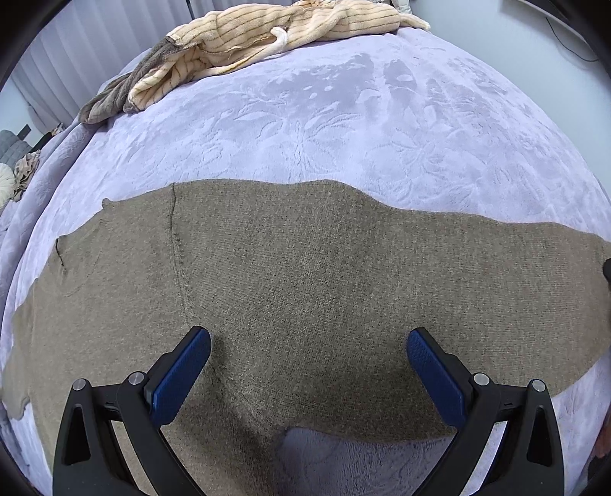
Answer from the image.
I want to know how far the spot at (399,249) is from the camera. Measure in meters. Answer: Roughly 0.130 meters from the viewpoint.
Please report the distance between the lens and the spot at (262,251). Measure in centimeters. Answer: Its depth is about 13.4 centimeters.
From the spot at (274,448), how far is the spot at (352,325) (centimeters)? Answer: About 8.1 centimeters.
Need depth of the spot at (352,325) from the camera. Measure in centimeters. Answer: Roughly 11.9 centimeters.
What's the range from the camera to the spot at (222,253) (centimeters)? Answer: Depth: 13.6 centimeters.
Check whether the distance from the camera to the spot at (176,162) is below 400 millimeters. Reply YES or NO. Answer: YES.
